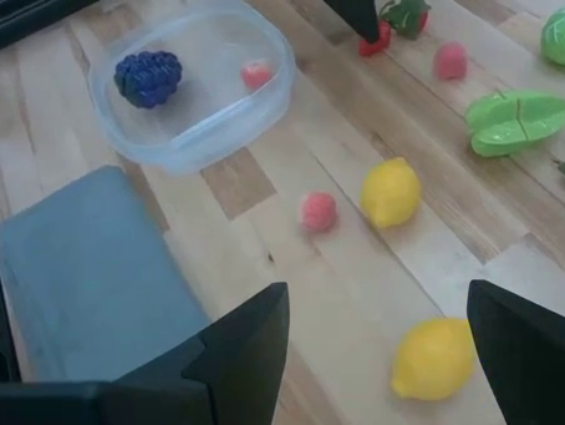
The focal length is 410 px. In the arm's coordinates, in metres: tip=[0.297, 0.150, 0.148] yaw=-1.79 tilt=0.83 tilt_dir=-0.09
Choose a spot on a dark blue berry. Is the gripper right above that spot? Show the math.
Dark blue berry: at (147, 76)
Where the gripper would land: (392, 366)
Error right in the image ~ -0.206 m
Error up in the image ~ 0.249 m
Image right, in the arm's axes = (cos(yaw), sin(yaw)) = (cos(-1.79), sin(-1.79)) = (-0.217, -0.976)
Image up, in the arm's axes = (-sin(yaw), cos(yaw)) = (0.976, -0.217)
Move = error right * image right + error up * image up = -0.206 * (-0.217, -0.976) + 0.249 * (0.976, -0.217) = (0.288, 0.147) m
New position = tip + move = (0.297, 0.150) + (0.288, 0.147) = (0.585, 0.297) m
Distance to move = sqrt(0.288**2 + 0.147**2) = 0.323 m
Lined up (within 0.02 m)? 0.323 >= 0.02, so no
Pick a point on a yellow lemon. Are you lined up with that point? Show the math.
Yellow lemon: at (434, 359)
Where the gripper would land: (392, 366)
Error right in the image ~ 0.024 m
Error up in the image ~ 0.002 m
Image right, in the arm's axes = (cos(yaw), sin(yaw)) = (cos(-1.79), sin(-1.79)) = (-0.217, -0.976)
Image up, in the arm's axes = (-sin(yaw), cos(yaw)) = (0.976, -0.217)
Move = error right * image right + error up * image up = 0.024 * (-0.217, -0.976) + 0.002 * (0.976, -0.217) = (-0.003, -0.024) m
New position = tip + move = (0.297, 0.150) + (-0.003, -0.024) = (0.294, 0.126) m
Distance to move = sqrt((-0.003)**2 + (-0.024)**2) = 0.024 m
Lined up (within 0.02 m)? 0.024 >= 0.02, so no
